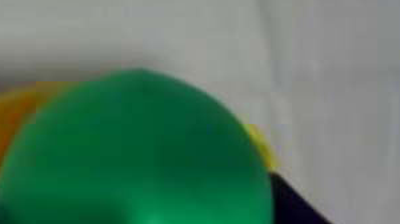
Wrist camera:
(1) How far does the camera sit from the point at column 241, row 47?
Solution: 39.9 cm
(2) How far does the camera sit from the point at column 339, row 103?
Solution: 42.2 cm
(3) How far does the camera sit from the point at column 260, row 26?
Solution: 40.9 cm
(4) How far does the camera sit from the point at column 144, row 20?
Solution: 37.6 cm
